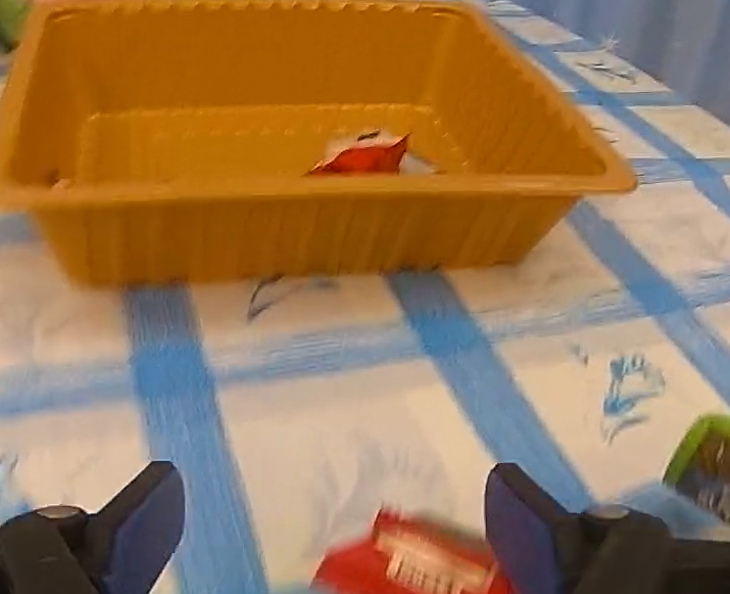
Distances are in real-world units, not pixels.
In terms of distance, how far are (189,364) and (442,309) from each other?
11.2 cm

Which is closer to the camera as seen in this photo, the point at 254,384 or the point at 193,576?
the point at 193,576

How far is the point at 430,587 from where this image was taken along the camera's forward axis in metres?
0.18

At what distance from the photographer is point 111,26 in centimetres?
40.1

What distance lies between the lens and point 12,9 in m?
0.49

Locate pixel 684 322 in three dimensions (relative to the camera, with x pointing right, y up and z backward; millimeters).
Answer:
(152, -12, -342)

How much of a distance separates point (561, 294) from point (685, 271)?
83 millimetres

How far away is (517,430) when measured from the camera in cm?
27.8

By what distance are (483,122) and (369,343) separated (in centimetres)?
17.7

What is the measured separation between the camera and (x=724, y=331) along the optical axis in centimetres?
34.0

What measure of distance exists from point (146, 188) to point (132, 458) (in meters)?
0.10

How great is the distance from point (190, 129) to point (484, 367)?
22.6 cm

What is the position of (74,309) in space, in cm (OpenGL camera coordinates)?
(-12.0, -0.5, -30.0)

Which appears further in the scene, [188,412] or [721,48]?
[721,48]

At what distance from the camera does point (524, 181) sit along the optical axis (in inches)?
11.91

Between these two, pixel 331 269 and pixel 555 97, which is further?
pixel 555 97

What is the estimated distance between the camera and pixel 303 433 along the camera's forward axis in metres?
0.26

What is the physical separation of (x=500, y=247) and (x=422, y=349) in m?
0.07

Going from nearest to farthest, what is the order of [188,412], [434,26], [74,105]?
[188,412], [74,105], [434,26]

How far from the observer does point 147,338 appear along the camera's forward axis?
0.29 metres

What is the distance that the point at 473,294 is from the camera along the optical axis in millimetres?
342

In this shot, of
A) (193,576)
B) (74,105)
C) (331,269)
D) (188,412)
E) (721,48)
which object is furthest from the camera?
(721,48)

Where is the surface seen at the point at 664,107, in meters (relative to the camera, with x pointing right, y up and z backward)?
(0.237, 0.149, -0.559)
